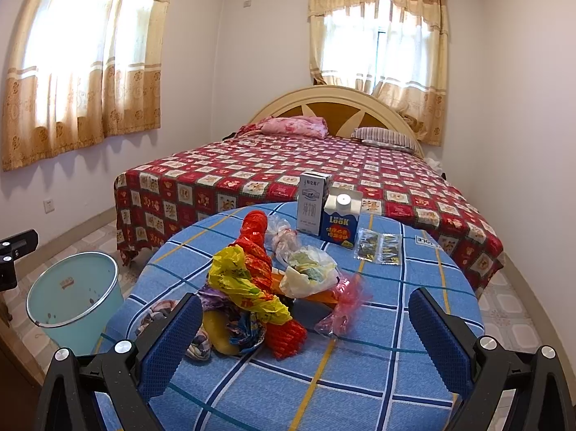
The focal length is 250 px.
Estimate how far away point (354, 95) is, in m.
2.353
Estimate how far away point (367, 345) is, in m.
0.278
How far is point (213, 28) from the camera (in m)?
2.246
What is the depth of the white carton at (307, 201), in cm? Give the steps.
Real size ~ 5.9 cm
Opposite edges: (296, 199), (323, 206)
Apparent size = sqrt((323 - 296)**2 + (206 - 199)**2) = 28 px
Distance = focal length * real size / apparent size = 250 * 5.9 / 28 = 52.7 cm
